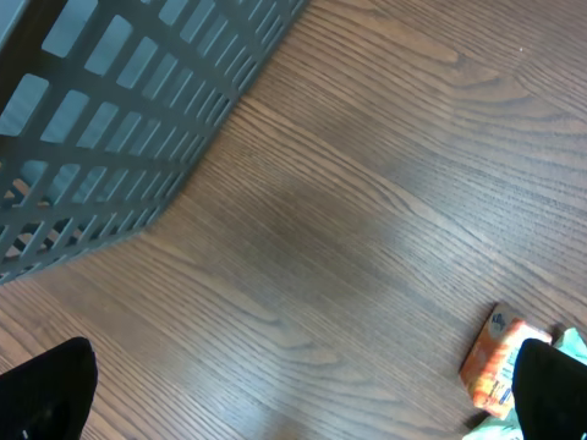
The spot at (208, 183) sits 15.1 inches from the camera.
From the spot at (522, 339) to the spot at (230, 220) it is 10.3 inches.
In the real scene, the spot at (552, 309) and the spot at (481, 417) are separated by 4.4 inches, point to point.
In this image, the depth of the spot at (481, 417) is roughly 13.5 inches.
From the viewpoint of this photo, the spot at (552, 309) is 13.0 inches away.
